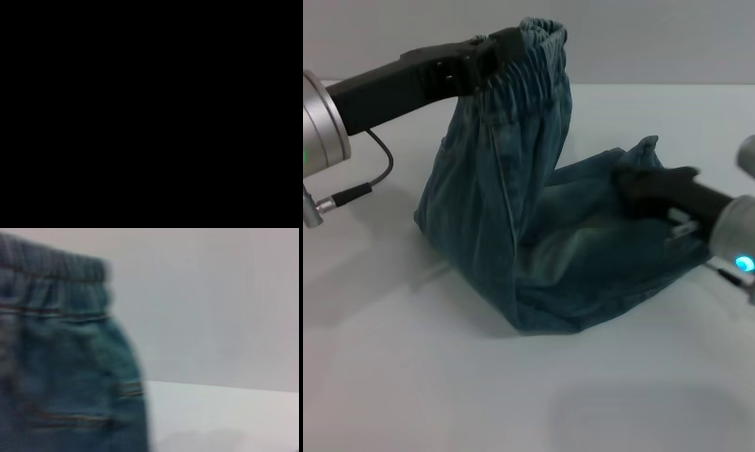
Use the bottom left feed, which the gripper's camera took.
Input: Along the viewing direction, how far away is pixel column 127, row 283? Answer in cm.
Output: About 42.8 cm
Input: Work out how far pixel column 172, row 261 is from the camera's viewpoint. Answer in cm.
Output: About 37.5 cm
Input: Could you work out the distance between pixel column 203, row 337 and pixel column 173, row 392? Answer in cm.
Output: About 10.6 cm
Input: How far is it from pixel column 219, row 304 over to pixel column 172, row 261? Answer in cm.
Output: About 8.3 cm
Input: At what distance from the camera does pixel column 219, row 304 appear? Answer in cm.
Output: About 37.3 cm
